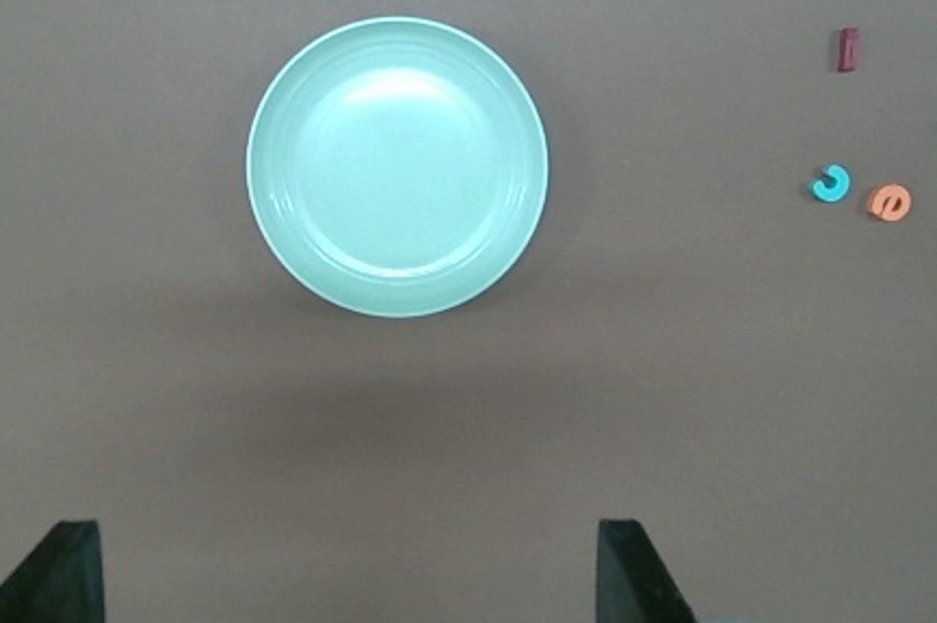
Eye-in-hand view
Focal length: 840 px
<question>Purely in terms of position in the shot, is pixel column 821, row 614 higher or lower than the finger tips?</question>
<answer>Pixel column 821, row 614 is lower in the shot.</answer>
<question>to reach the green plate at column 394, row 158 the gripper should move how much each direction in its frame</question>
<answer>0.1 inches to the right, 2.7 inches up and 16.2 inches forward from the fingertips.</answer>
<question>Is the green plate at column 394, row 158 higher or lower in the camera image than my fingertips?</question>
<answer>In the camera image, the green plate at column 394, row 158 appears higher than the fingertips.</answer>
